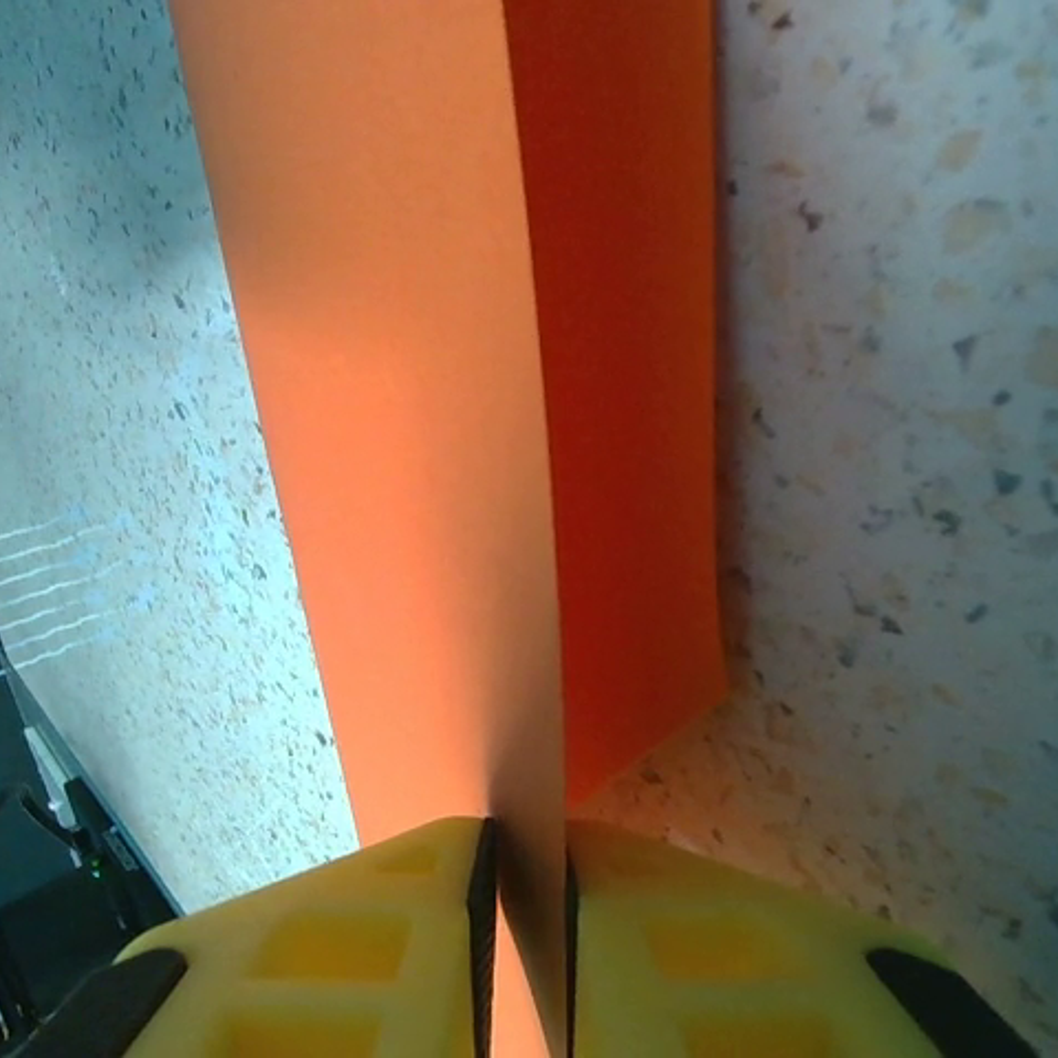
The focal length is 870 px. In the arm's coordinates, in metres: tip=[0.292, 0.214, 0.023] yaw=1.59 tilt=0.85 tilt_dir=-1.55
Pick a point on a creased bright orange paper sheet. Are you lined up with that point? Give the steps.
Creased bright orange paper sheet: at (463, 314)
Spot straight below the gripper: (520, 858)
Error right in the image ≈ -0.007 m
Error up in the image ≈ 0.057 m
Image right, in the arm's axes = (cos(yaw), sin(yaw)) = (cos(1.59), sin(1.59)) = (-0.019, 1.000)
Image up, in the arm's axes = (-sin(yaw), cos(yaw)) = (-1.000, -0.019)
Move = error right · image right + error up · image up = -0.007 · (-0.019, 1.000) + 0.057 · (-1.000, -0.019) = (-0.057, -0.008) m
Goal = tip + move = (0.292, 0.214) + (-0.057, -0.008) = (0.235, 0.206) m
Length of the move = √((-0.057)² + (-0.008)²) = 0.058 m
Lined up (within 0.02 m)? 0.058 ≥ 0.02, so no
